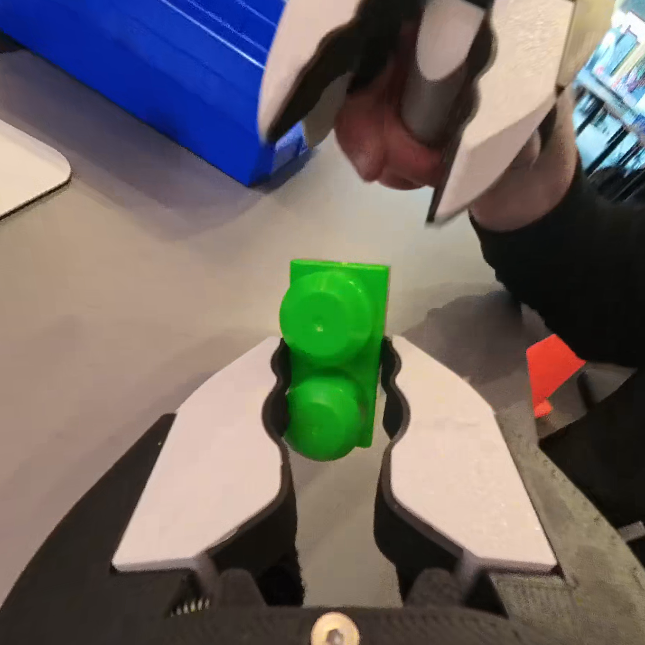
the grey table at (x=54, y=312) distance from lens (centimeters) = 23
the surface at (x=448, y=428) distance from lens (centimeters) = 8
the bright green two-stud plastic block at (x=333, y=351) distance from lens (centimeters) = 11
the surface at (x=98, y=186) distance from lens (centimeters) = 32
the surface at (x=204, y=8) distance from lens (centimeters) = 51
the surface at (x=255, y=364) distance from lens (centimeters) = 11
